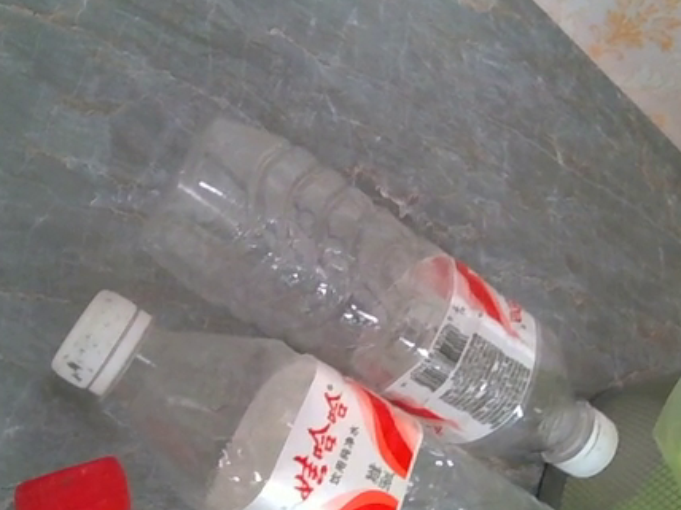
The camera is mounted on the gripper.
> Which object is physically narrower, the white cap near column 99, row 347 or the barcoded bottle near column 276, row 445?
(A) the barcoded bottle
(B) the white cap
(B)
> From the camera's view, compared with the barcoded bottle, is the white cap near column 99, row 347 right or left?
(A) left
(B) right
(A)
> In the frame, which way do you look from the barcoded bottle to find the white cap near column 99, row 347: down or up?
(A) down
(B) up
(B)
